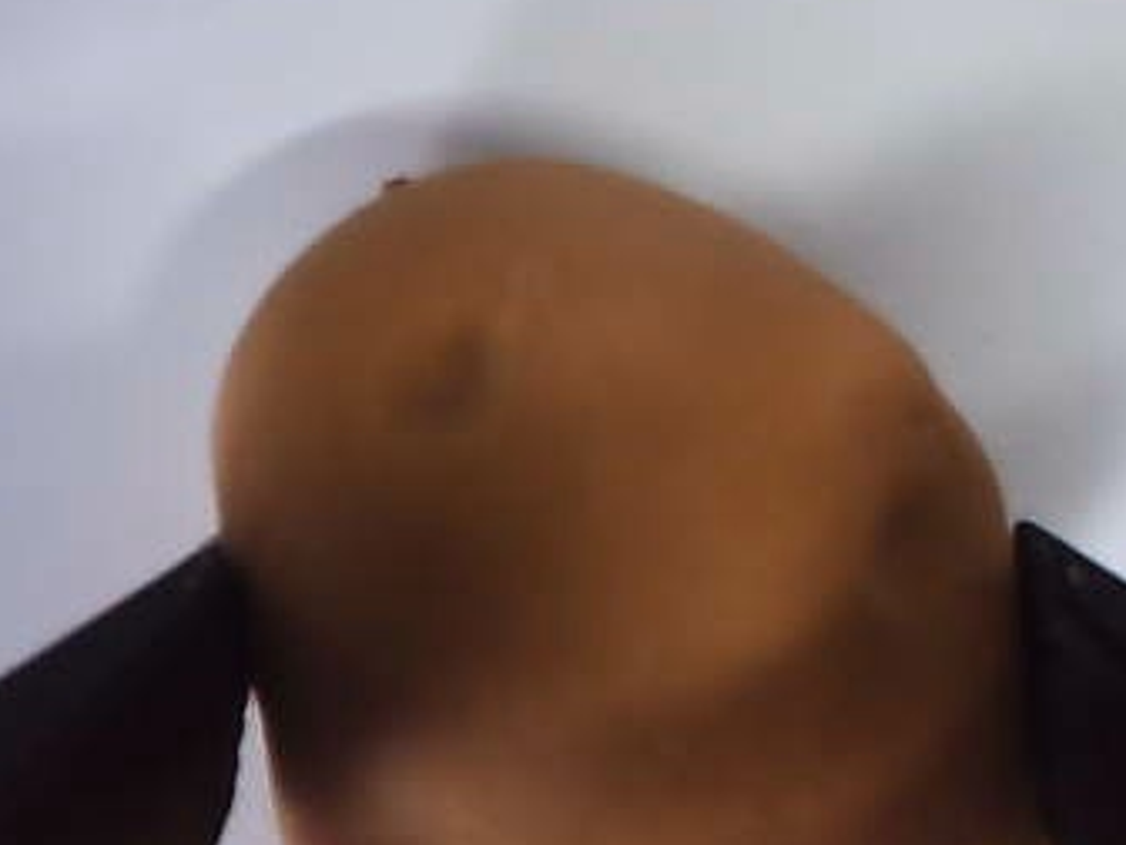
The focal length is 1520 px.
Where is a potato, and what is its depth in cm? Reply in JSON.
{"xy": [618, 531], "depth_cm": 10.7}
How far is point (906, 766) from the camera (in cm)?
11.1
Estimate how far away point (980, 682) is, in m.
0.117
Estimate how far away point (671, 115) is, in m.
0.176
